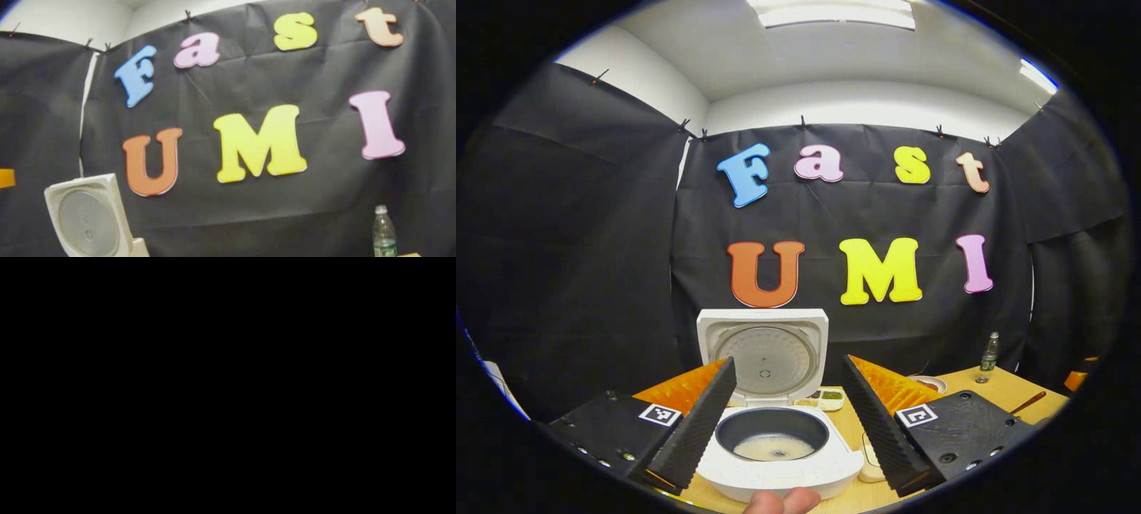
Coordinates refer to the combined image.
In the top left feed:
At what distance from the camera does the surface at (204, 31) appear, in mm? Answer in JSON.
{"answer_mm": 1274}
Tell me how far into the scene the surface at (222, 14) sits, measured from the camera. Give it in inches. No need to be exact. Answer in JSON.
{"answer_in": 51}
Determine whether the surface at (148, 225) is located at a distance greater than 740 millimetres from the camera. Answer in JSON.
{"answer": true}
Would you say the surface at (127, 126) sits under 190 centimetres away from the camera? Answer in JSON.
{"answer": true}
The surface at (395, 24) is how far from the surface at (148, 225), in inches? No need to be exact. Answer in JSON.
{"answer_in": 62}
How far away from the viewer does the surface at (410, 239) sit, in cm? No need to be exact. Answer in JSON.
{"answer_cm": 67}
